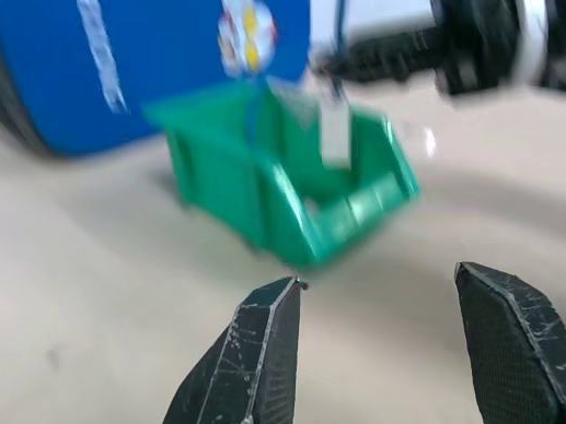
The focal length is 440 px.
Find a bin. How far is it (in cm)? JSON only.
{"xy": [276, 202], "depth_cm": 24.8}
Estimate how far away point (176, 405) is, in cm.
6.3
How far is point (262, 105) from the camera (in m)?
0.35
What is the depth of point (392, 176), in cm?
30.2
